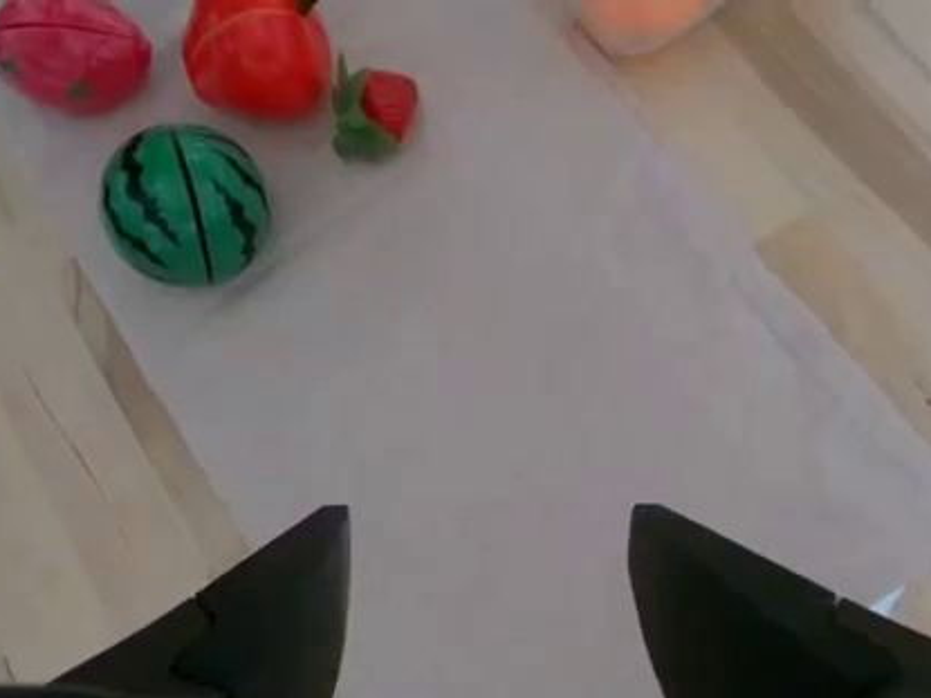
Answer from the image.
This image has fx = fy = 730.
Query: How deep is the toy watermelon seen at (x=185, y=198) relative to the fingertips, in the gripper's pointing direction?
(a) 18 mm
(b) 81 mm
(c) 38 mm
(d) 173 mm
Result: (d) 173 mm
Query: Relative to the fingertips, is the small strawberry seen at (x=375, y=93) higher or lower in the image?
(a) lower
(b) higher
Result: (b) higher
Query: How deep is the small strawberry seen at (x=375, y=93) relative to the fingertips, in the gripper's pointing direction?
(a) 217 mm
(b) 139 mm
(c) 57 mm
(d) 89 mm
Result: (a) 217 mm
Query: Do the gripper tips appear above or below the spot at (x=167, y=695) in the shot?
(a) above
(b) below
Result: (a) above
